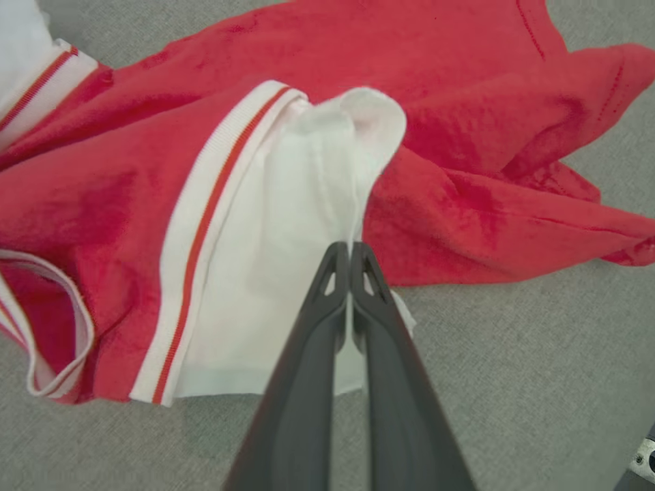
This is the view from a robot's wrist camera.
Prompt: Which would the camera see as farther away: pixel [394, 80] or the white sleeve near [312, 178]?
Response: pixel [394, 80]

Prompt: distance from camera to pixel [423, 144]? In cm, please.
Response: 15.8 centimetres

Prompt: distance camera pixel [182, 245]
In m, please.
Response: 0.131 metres

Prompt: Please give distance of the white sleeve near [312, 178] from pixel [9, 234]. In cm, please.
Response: 11.9 centimetres

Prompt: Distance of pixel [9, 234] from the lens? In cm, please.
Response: 12.6 centimetres

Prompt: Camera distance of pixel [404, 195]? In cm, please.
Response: 14.7 centimetres

